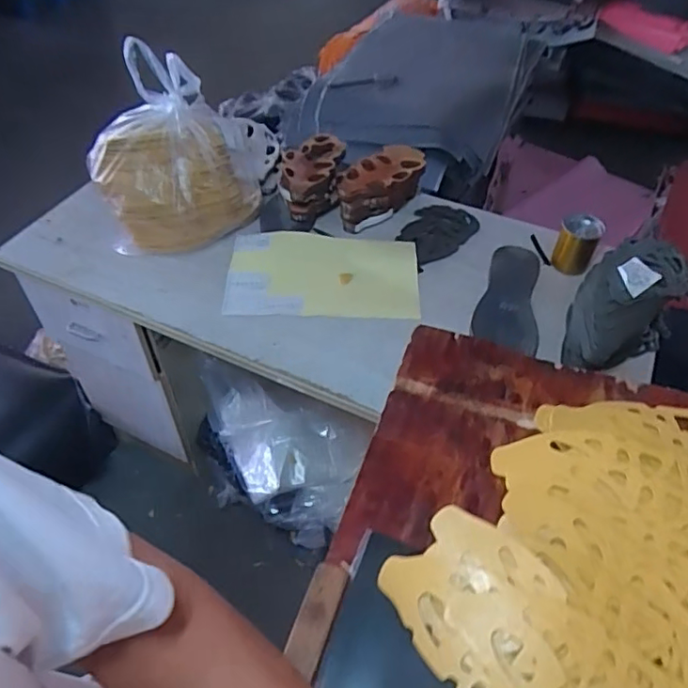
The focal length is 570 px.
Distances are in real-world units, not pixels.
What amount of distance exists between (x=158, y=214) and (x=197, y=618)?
845 mm

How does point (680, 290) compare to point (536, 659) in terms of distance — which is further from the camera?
point (680, 290)

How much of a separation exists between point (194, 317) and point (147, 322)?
8.1 centimetres

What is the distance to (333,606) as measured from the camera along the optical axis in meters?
0.544

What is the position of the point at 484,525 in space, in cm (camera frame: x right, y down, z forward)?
(14.2, 18.4, 57.9)

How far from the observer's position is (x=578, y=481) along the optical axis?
2.042 ft

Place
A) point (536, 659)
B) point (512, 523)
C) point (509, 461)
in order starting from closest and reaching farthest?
point (536, 659) < point (512, 523) < point (509, 461)

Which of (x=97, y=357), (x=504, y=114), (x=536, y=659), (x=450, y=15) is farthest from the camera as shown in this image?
(x=450, y=15)

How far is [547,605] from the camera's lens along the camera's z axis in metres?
0.526

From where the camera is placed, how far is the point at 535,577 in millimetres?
542

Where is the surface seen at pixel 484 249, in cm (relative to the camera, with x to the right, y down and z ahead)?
(27.4, -18.4, 111.3)

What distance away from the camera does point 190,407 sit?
4.463 ft

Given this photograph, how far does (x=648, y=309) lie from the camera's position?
32.96 inches

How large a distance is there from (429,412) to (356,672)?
302mm

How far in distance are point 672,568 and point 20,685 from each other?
554mm

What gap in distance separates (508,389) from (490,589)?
0.891 feet

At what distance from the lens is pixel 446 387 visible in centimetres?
74.3

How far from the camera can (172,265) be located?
109.2 centimetres

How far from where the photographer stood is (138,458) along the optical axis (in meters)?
1.564

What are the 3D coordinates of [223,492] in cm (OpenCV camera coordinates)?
(-31.6, 39.0, 149.7)

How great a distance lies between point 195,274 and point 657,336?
82.0 cm

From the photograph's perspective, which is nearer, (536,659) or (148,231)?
(536,659)

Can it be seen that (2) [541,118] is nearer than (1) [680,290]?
No
